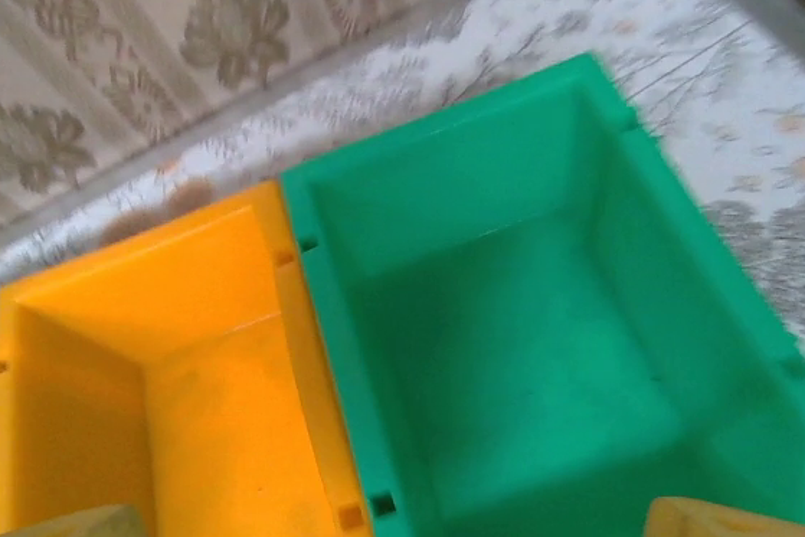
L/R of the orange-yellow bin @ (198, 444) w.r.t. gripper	left
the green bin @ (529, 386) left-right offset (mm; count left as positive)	-58
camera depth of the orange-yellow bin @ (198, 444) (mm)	256
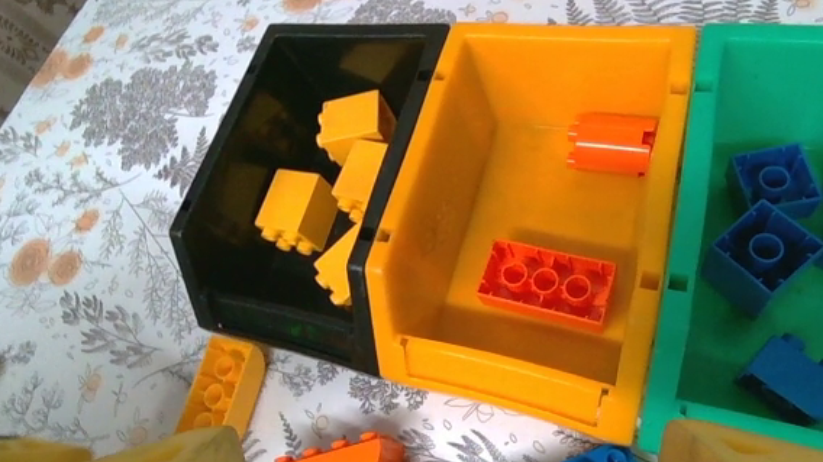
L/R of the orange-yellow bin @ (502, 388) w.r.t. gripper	right
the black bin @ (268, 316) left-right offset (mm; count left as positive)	93
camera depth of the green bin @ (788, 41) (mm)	232
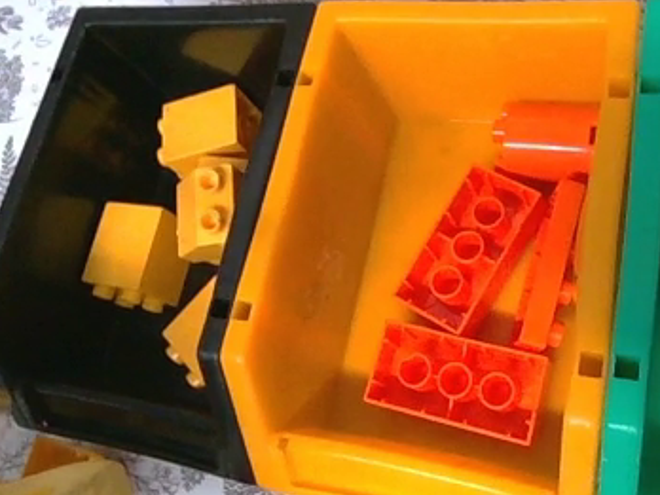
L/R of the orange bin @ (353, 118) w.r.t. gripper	left
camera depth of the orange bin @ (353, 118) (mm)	299
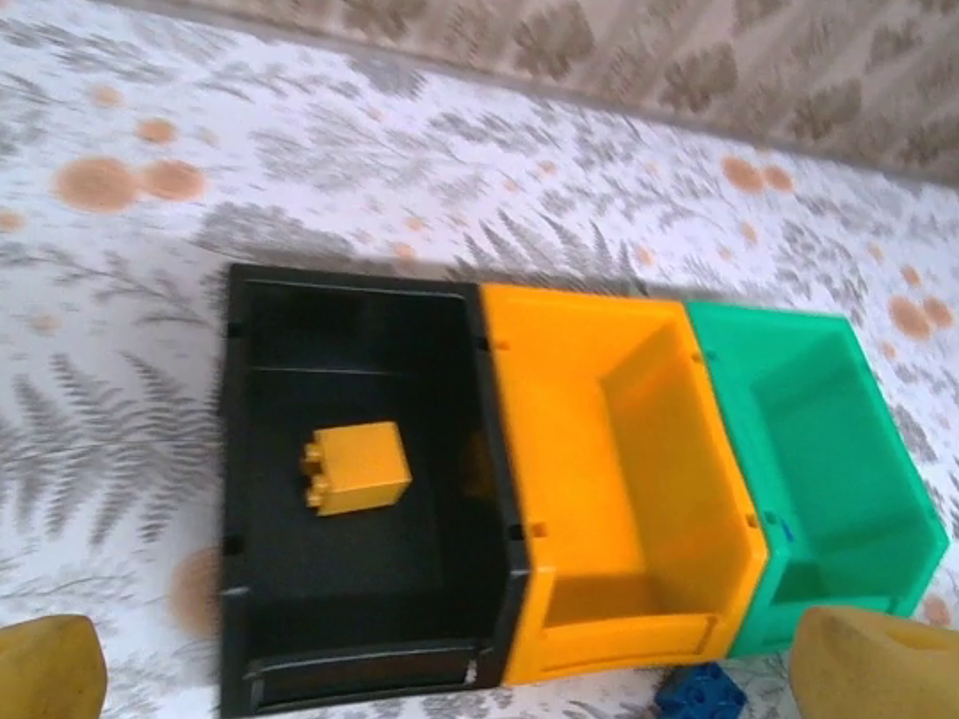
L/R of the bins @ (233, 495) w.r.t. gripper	left
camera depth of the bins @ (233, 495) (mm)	256
